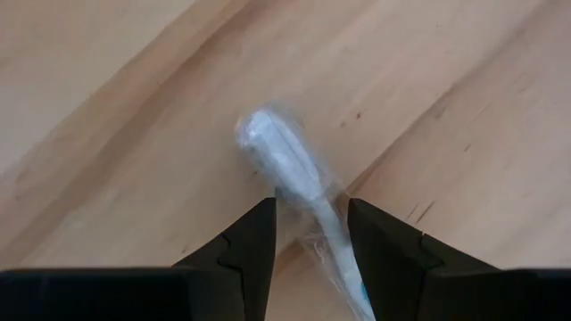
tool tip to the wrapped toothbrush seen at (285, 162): 2 cm
